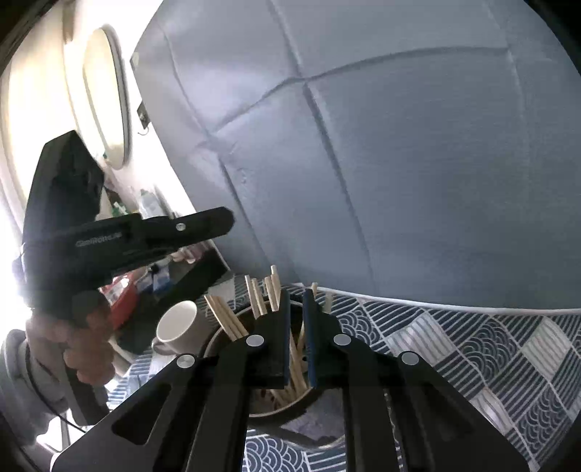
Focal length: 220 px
> Give me the depth of the spot at pixel (357, 169).
roughly 8.7 inches
> Give me the depth of the spot at pixel (194, 84).
roughly 10.2 inches
> Give me the depth of the spot at pixel (168, 323).
roughly 14.7 inches
